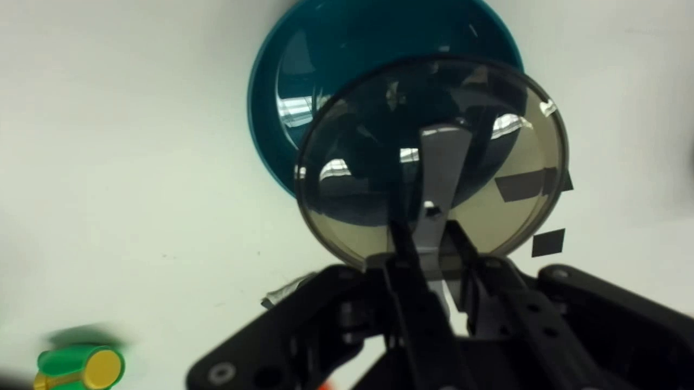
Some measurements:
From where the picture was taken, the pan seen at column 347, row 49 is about 17.5 cm away.
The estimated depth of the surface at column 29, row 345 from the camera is 33.2 cm.
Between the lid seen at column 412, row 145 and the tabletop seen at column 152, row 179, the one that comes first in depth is the lid.
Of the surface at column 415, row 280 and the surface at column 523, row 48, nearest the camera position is the surface at column 415, row 280.
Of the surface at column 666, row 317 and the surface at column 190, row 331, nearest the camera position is the surface at column 666, row 317.
